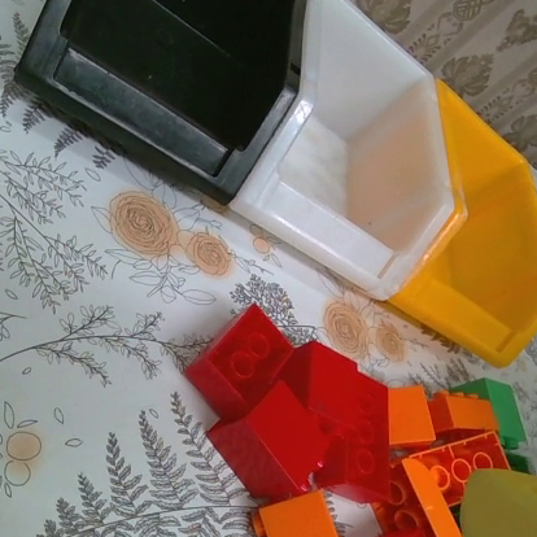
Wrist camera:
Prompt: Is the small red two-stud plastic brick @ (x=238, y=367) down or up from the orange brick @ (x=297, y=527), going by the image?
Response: Up.

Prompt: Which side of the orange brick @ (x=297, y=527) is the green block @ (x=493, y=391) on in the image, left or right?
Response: Right.

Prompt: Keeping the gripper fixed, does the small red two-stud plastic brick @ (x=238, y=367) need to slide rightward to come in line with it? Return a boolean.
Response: False

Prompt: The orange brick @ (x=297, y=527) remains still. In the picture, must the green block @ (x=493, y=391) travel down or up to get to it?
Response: Down.

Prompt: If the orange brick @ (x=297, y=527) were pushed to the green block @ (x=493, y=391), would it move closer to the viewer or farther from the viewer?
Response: Farther.

